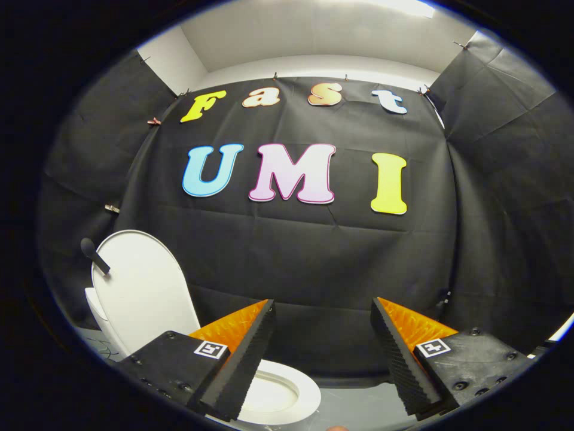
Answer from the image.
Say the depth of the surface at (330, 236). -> 0.734 m
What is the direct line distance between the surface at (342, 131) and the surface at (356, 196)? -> 0.399 m
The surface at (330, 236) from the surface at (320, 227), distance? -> 0.057 m
